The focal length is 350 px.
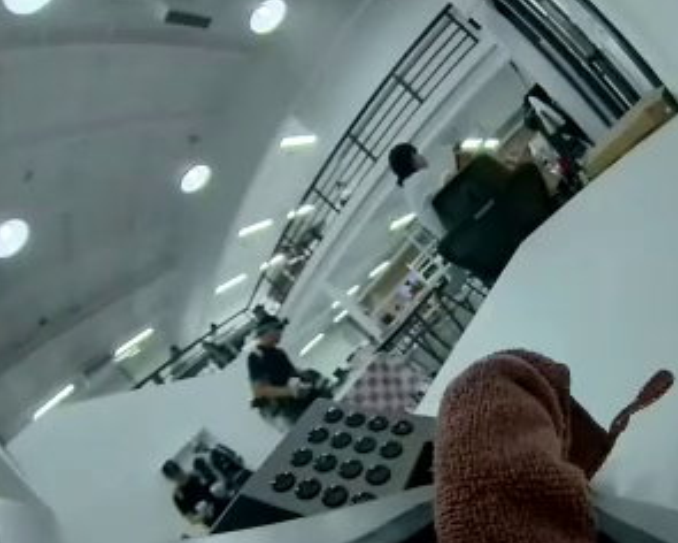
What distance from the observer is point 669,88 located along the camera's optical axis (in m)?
0.567

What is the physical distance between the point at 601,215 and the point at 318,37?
5.942m

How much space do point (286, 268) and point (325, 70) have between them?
3.419 meters

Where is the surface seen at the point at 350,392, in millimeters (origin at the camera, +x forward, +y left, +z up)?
(1996, -36, -679)

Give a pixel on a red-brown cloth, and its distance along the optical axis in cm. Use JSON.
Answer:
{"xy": [520, 530], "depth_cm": 4.8}

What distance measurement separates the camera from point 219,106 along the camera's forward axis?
18.521 ft

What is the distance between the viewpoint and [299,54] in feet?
17.594

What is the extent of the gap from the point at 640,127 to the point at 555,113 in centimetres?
344.7

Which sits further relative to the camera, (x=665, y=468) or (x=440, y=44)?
(x=440, y=44)

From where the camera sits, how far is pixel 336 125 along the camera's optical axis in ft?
19.586

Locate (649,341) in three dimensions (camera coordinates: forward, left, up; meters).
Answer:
(0.137, -0.167, -0.037)

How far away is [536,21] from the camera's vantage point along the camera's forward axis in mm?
2503

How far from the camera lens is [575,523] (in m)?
0.047

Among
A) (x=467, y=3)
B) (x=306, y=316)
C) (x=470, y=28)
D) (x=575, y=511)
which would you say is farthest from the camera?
(x=306, y=316)

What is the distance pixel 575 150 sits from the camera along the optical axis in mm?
3263

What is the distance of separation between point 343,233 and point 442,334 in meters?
3.113

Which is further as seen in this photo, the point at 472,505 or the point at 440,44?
the point at 440,44

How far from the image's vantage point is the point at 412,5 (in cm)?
462.3
